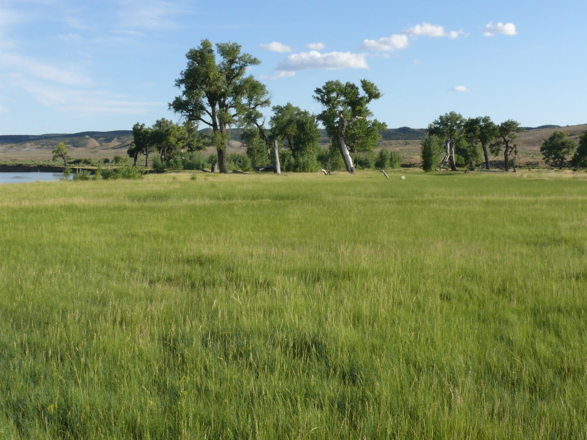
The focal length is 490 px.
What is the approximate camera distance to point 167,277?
26.0 feet

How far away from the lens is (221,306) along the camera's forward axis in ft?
19.8

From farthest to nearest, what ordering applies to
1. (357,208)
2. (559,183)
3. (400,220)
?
(559,183)
(357,208)
(400,220)

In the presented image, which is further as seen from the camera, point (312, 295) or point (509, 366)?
point (312, 295)

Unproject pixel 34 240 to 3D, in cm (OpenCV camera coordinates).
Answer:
(-586, 47, 1161)

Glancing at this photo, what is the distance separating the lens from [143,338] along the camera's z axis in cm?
498

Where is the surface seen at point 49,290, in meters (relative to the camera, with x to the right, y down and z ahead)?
(-3.33, 0.97, 6.97)

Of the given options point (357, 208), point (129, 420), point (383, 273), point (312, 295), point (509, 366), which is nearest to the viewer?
point (129, 420)

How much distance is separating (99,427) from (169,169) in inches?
2596

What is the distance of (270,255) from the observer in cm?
954

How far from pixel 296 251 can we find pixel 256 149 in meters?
58.9

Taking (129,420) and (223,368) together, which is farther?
(223,368)

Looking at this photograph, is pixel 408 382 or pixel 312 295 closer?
pixel 408 382

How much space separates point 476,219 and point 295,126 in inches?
2104

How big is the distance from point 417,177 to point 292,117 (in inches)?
850

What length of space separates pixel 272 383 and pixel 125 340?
5.71ft

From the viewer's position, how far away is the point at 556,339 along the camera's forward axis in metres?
4.72

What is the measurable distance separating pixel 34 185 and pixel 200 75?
24690mm

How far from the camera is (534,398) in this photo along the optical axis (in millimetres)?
3593

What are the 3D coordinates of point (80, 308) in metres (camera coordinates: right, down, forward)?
(-2.56, 1.07, 6.12)

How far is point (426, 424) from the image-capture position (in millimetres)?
3262

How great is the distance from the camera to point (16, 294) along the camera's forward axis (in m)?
6.75

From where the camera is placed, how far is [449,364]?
4.21 m
